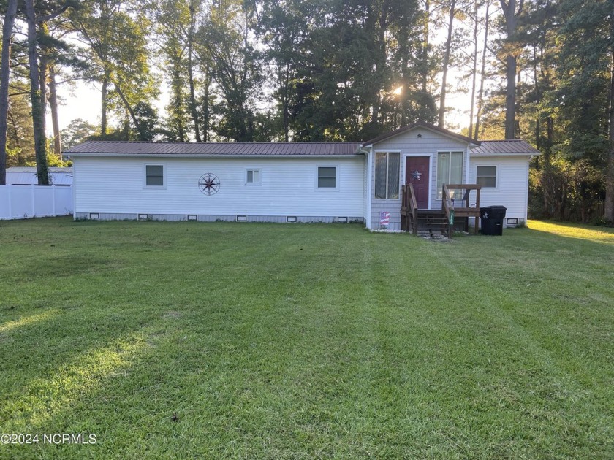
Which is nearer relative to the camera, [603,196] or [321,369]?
[321,369]

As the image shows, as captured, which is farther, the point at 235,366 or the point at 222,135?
the point at 222,135

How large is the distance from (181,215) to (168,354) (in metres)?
13.2

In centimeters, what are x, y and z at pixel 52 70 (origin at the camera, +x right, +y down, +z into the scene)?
(-1841, -1155, 2673)

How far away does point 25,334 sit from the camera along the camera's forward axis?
3283 millimetres

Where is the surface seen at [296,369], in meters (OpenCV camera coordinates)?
(-0.08, 1.04, 2.75)

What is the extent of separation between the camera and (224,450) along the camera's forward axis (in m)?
1.91

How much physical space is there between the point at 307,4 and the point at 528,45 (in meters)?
13.1

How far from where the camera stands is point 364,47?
815 inches

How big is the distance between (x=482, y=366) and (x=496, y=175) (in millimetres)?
13322

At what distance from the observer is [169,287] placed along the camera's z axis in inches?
195

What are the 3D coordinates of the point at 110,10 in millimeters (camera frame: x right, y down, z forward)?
(-12667, -14124, 23781)

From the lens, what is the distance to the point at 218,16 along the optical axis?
89.2 ft

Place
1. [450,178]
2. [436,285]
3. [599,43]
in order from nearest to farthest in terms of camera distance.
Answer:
[436,285], [450,178], [599,43]

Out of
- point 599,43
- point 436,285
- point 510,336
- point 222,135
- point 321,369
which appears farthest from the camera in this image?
point 222,135

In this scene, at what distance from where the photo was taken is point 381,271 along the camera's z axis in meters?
6.07

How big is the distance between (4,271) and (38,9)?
64.9ft

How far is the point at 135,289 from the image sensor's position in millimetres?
4820

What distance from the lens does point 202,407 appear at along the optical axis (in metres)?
2.27

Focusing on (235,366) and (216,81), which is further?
(216,81)

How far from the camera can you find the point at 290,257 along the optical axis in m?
7.24

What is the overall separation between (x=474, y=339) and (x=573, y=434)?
4.16ft

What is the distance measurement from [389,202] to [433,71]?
13.8 metres
